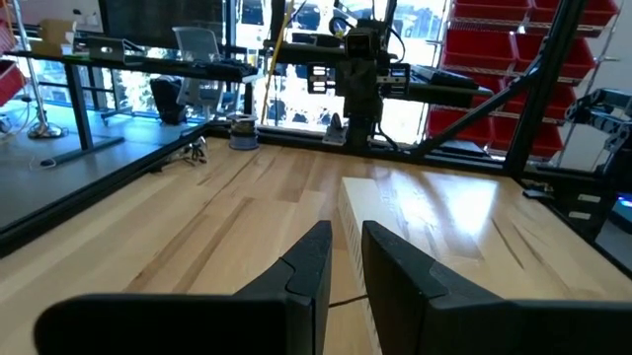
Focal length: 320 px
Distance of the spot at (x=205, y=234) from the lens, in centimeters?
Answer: About 41.6 cm.
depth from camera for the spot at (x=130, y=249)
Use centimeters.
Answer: About 38.1 cm.
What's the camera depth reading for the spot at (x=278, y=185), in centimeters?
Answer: About 57.5 cm.
